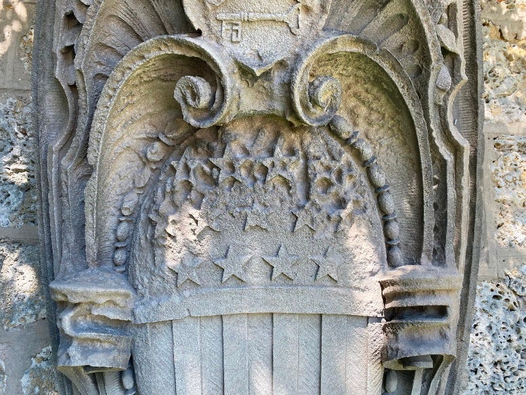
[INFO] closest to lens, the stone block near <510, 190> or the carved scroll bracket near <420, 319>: The carved scroll bracket.
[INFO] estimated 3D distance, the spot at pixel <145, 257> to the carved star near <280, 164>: 32 cm.
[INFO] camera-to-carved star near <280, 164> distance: 139 cm.
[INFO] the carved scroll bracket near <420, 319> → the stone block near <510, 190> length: 45 cm.
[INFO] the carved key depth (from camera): 131 cm.
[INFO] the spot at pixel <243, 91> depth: 133 cm.
